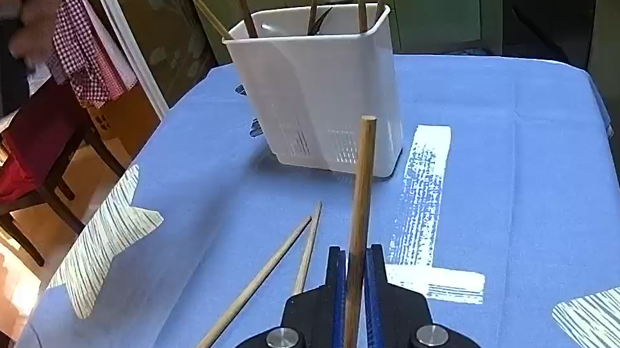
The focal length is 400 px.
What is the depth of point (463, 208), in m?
0.343
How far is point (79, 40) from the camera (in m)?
1.030
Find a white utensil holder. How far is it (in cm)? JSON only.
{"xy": [310, 89], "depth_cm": 33.2}
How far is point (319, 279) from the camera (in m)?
0.320
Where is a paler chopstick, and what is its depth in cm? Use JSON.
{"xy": [239, 303], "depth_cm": 31.2}
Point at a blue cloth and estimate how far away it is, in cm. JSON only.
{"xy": [531, 205], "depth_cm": 32.9}
